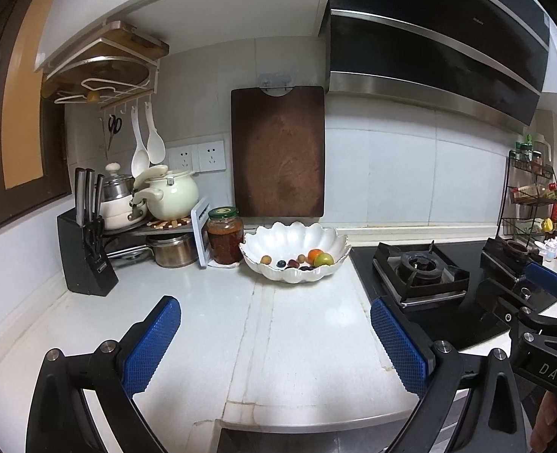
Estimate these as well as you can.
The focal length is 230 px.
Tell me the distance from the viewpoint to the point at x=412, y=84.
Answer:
Approximately 18.1 in.
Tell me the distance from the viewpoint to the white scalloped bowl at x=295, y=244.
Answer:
Approximately 27.6 in.
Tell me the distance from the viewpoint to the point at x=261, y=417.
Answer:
Approximately 9.1 in.
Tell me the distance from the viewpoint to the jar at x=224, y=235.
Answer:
Approximately 23.2 in.
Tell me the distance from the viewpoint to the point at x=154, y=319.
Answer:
Approximately 3.2 in.
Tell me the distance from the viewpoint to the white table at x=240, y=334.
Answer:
Approximately 15.3 in.
